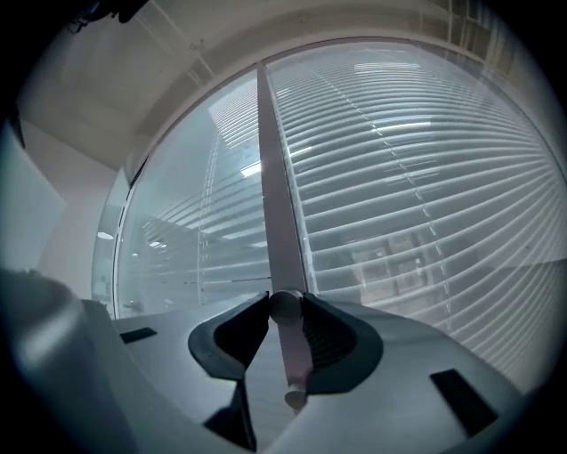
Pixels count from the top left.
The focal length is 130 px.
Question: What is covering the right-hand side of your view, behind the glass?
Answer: It is a set of horizontal slatted window blinds.

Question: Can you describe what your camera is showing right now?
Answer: A wide, round fisheye view shows a gripper with dark fingertips in front of glass panels, with slatted blinds and a pale ceiling beyond.

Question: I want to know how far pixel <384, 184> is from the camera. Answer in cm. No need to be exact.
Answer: 12cm

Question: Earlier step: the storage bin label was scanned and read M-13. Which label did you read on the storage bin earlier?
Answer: It was M-13.

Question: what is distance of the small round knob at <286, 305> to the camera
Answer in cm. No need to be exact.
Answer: 11cm

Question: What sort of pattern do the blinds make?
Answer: They make a pattern of roughly parallel pale stripes that look curved through the lens.

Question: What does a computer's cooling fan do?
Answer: It moves air through the computer to carry heat away from its parts.

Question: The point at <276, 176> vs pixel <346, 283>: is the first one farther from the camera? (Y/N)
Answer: Y

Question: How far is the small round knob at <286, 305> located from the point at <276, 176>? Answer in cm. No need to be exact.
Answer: 14cm

